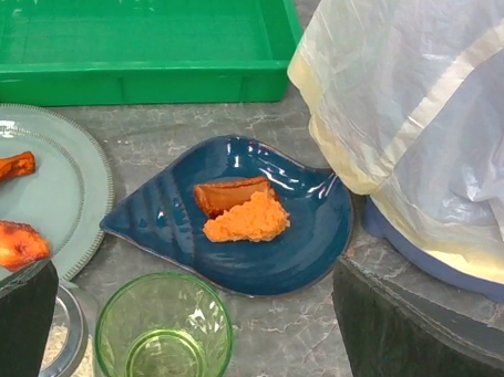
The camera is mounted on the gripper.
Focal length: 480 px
If you guide a person sharing the camera's view toward the blue dish @ column 158, row 219 by clock directions, with 12 straight ahead, is it closer to 3 o'clock or 9 o'clock? Answer: 9 o'clock
To centre the teal plate @ column 57, row 199, which direction would be counterproductive to pan, left or right? Answer: right
If this photo were printed across a two-page spread, which page would the blue dish @ column 158, row 219 be on, left or right? Answer: left
